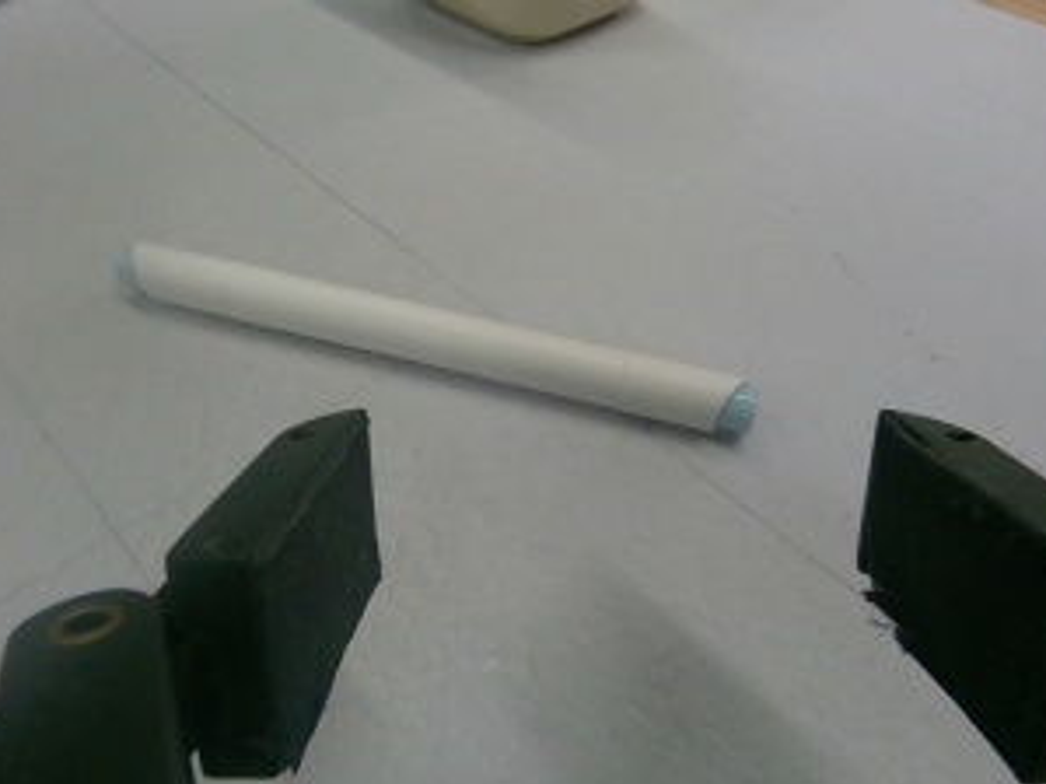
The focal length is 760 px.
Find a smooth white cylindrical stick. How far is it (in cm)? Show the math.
Location: (683, 393)
Endpoints: (120, 262), (753, 411)
Size in pixels = √((753 - 120)² + (411 - 262)²) = 650 px
Actual size ≈ 14.5 cm
Depth = focal length · actual size / size in pixels = 760 · 14.5 / 650 = 17.0 cm
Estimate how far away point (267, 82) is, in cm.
25.2
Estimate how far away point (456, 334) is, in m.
0.165
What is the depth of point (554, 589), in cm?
13.9
